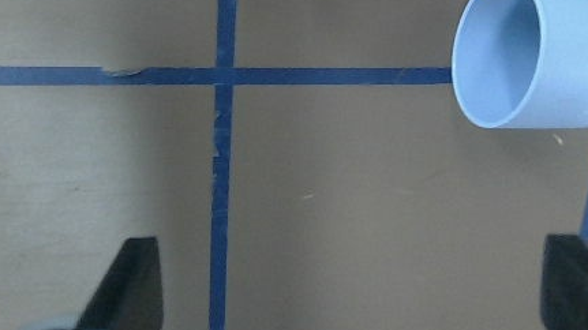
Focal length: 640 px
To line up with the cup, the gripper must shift right.
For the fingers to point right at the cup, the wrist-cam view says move up.
